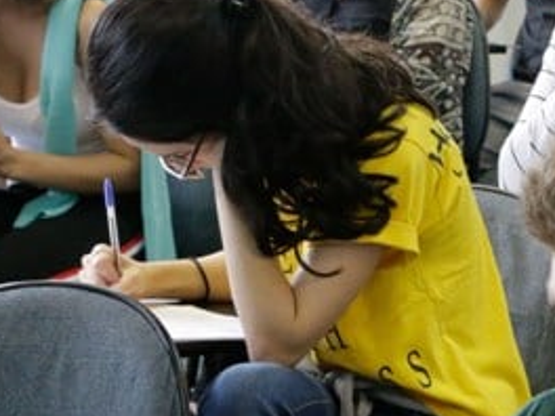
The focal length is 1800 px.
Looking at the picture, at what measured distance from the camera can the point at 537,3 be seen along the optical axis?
453 centimetres

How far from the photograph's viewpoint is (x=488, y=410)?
221 centimetres

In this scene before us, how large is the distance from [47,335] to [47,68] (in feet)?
3.58

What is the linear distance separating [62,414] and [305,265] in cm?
39

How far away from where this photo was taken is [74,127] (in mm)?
3056

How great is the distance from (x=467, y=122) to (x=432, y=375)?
1.23m

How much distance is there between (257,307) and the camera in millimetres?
2230

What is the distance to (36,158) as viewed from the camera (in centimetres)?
302

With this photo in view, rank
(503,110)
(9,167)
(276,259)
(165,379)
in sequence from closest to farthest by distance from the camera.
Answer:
(165,379) → (276,259) → (9,167) → (503,110)

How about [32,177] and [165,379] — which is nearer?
[165,379]

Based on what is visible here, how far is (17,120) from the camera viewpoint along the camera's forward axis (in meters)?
3.13

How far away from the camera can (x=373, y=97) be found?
7.54 feet

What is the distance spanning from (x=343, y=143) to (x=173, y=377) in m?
0.45

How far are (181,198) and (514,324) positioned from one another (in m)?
0.66

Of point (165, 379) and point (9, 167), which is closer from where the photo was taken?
point (165, 379)

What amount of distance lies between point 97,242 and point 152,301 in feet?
1.88

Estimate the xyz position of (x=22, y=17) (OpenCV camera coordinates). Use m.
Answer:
(-0.44, -0.33, 3.09)

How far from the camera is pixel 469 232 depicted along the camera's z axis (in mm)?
2277

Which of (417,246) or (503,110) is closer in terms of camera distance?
(417,246)

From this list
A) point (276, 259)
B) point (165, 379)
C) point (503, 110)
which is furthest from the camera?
point (503, 110)

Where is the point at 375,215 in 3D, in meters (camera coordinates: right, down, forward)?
(0.12, 0.01, 2.20)

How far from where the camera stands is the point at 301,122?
7.28 ft

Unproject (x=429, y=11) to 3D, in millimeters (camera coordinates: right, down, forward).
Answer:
(282, -363, 3329)
